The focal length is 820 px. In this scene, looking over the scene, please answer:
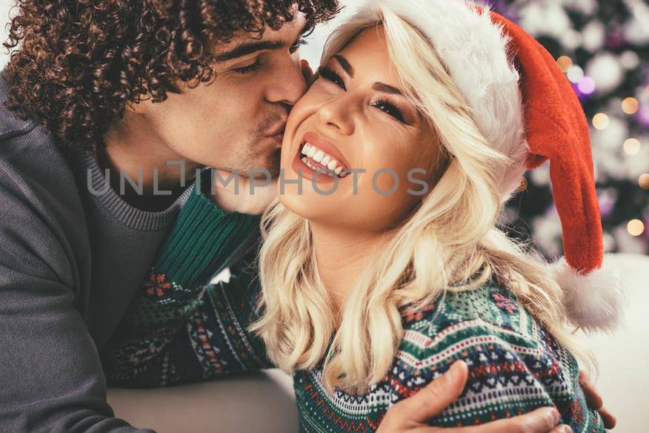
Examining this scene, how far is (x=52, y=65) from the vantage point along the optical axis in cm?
125

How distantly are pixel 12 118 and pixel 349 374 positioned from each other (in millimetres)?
655

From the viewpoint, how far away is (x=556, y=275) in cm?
140

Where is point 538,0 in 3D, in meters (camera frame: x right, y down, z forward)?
(0.89, -0.90, 3.47)

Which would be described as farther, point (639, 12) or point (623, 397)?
point (639, 12)

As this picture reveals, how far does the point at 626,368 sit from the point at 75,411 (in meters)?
1.19

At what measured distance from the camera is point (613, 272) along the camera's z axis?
1368 mm

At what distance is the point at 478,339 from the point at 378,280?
21 centimetres

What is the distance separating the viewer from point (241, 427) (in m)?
1.38

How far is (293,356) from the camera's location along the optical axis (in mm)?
1358

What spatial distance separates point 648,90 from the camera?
347 centimetres

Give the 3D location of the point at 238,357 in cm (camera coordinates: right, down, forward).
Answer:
(-16, 25, 149)

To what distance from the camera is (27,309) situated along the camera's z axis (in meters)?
1.07

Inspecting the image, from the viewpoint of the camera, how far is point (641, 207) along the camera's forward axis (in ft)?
11.6

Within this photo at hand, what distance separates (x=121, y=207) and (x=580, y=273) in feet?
2.42

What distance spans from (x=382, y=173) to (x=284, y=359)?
38 centimetres

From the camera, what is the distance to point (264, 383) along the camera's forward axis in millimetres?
1530

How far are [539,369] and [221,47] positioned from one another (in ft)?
2.13

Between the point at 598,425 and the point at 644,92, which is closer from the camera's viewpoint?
the point at 598,425

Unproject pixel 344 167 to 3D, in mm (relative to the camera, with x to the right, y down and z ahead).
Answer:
(28, -73, 1207)

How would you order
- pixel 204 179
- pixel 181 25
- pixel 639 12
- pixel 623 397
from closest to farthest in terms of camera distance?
pixel 181 25, pixel 204 179, pixel 623 397, pixel 639 12

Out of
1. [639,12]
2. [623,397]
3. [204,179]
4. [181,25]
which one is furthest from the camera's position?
[639,12]

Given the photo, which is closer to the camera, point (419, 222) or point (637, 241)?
point (419, 222)
